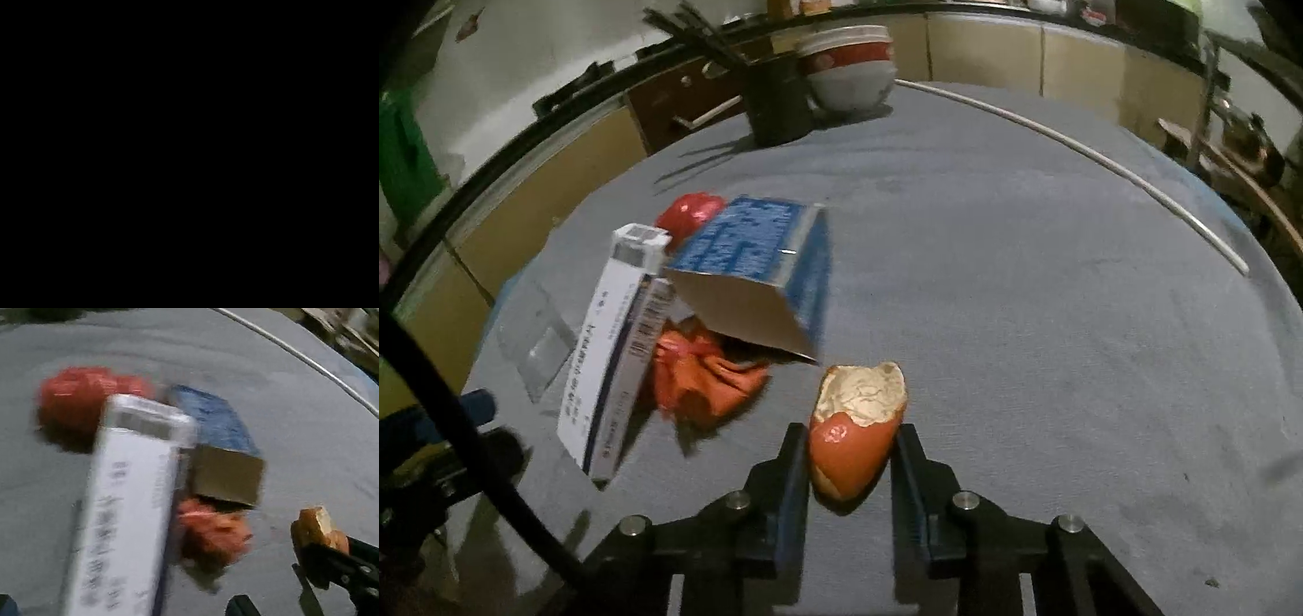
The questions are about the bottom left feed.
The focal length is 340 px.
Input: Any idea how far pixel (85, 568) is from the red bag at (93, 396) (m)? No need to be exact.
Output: Estimated: 0.11 metres.
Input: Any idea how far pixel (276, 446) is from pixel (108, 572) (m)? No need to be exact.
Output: Estimated: 0.20 metres.
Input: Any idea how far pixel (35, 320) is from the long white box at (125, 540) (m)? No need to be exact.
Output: Estimated: 0.32 metres.
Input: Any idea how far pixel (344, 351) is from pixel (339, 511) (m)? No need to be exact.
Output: Estimated: 1.11 metres.
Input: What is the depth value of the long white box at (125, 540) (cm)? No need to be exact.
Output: 15 centimetres from the camera.
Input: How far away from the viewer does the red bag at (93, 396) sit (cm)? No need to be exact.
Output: 21 centimetres.
